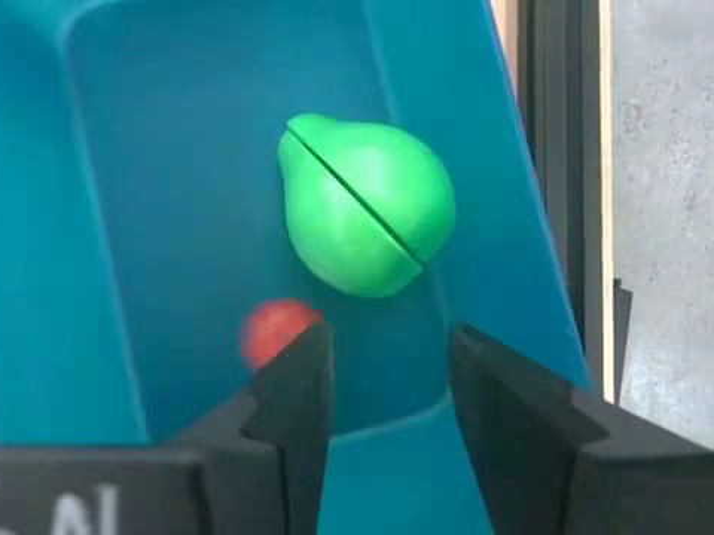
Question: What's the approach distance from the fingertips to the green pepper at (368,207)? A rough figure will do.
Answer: Something like 1 inch.

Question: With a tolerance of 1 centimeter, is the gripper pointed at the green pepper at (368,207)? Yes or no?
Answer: No.

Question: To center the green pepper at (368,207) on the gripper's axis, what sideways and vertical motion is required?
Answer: You'd move 0.1 inches left and 1.0 inches up.

